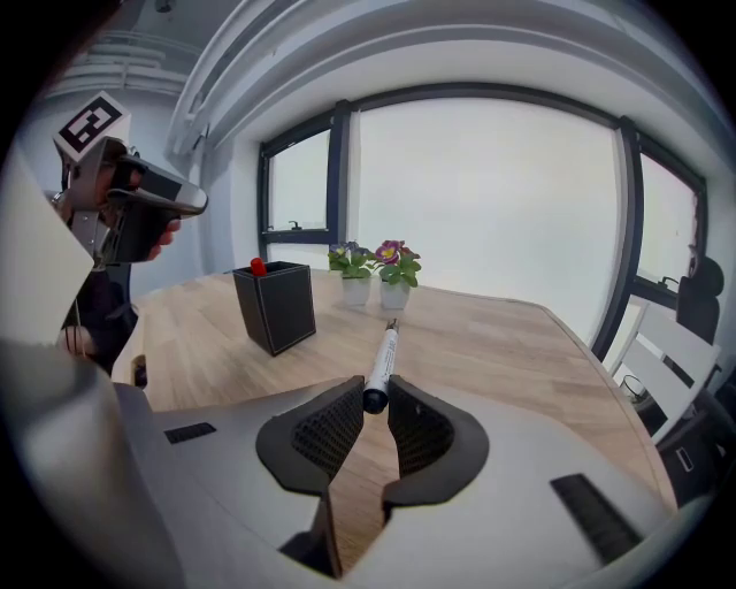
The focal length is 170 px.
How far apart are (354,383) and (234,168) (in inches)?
72.67

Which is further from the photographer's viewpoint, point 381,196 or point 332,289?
point 381,196

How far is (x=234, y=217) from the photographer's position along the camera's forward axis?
1154 millimetres

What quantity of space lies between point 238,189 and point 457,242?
67.86 inches

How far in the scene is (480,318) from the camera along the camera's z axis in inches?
14.29

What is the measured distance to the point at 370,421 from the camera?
14.4 centimetres

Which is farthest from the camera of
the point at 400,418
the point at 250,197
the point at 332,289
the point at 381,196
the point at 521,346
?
the point at 250,197

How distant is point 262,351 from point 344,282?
8.24 inches

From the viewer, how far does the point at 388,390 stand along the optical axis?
0.100 metres

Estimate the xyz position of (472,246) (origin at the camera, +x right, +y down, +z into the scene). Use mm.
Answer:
(482, -229, 794)

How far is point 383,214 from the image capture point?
95.6 cm

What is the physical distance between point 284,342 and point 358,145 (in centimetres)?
117.5

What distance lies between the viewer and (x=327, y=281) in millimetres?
603

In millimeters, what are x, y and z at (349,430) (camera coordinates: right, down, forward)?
(-15, 78, 82)

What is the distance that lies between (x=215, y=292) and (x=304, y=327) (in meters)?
0.446

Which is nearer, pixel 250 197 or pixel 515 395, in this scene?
pixel 515 395

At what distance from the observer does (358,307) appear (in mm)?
397

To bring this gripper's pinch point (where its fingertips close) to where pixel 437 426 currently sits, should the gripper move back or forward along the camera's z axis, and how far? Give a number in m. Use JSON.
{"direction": "back", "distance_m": 0.047}

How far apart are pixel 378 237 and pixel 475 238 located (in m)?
0.535

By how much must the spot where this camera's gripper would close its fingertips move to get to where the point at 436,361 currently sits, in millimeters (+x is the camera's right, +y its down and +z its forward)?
(92, 46, 122)

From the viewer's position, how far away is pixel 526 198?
1.993 ft

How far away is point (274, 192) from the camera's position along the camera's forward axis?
4.205 ft

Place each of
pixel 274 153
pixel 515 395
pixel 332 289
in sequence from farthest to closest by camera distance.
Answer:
pixel 274 153
pixel 332 289
pixel 515 395

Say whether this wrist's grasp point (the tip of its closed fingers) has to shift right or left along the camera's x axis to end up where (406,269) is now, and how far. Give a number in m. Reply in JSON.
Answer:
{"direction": "right", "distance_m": 0.068}

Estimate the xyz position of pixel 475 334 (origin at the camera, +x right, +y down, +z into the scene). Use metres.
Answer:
(0.188, 0.080, 0.298)

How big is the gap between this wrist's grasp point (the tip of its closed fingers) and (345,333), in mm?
196
